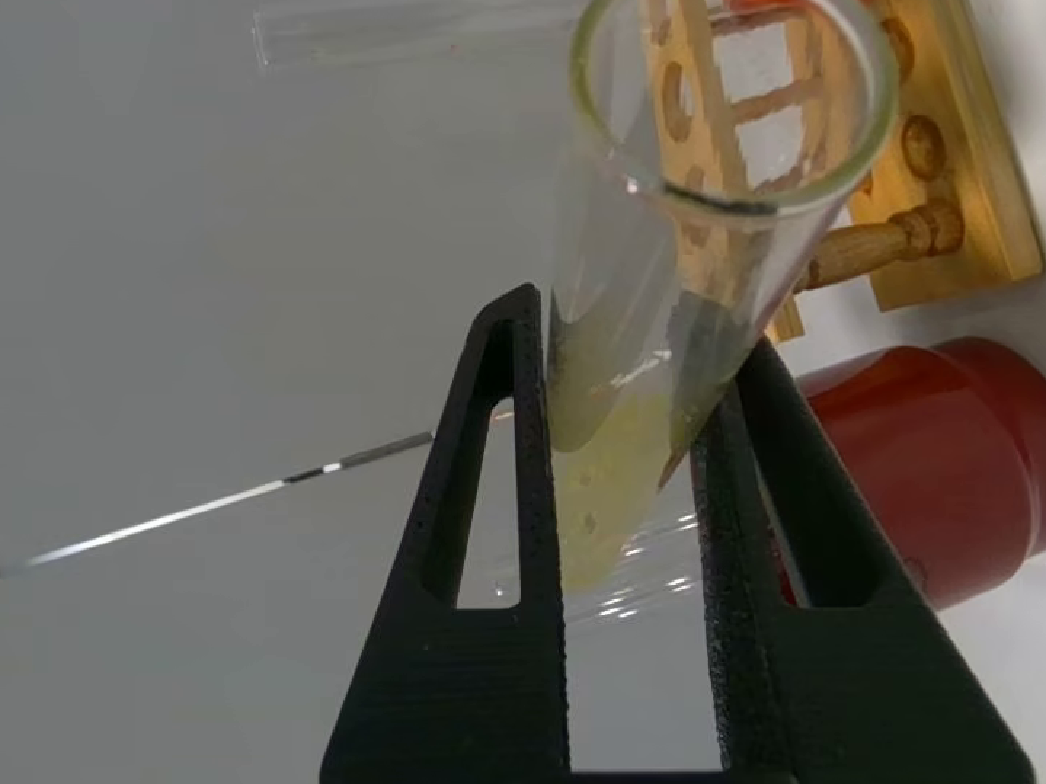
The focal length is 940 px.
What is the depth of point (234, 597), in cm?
41.7
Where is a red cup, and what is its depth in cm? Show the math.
Position in the image: (947, 426)
Edge pixels: (904, 346), (1023, 559)
Size in pixels = sqrt((1023 - 904)^2 + (559 - 346)^2) = 244 px
Physical size: about 6.8 cm
Distance from the camera = focal length * physical size / size in pixels = 940 * 6.8 / 244 = 26.2 cm
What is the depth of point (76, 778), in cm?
40.1
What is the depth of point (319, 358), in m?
0.431
